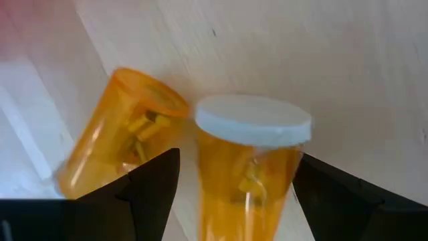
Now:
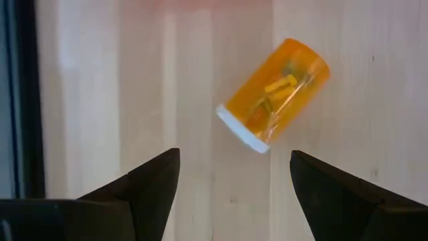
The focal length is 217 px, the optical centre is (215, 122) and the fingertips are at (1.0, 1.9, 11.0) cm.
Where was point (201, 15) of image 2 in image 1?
[22, 66]
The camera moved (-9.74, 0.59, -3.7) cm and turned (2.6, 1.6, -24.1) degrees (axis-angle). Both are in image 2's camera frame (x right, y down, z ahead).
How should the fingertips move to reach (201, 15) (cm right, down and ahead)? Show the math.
Match in image 1: (22, 66)
Lens distortion: small
Without the rotation = (22, 66) rotated by (-2.6, -1.6, 24.1) degrees = (53, 0)
Shift in x = 53 - 201 = -148 px
Pixels from centre = 53 - 215 = -162 px
Depth = (focal length * move right - pixels from centre * move ahead) / shift = (217 * (-9.74) - (-162) * (-3.7)) / (-148) = (-2113.58 - 599.4) / (-148) = -2712.98 / (-148) = 18.3 cm
Right of the camera = (x - centre x) * depth / focal length = (201 - 215) * 18.3 / 217 = -1.2 cm
Down from the camera = (y - centre y) * depth / focal length = (15 - 122) * 18.3 / 217 = -9.0 cm
From the fingertips = (right, down, depth) - fingertips = (-1.2, -9.0, 18.3) - (1.0, 1.9, 11.0) = (-2.2, -10.9, 7.3) cm
Between the fingers? no
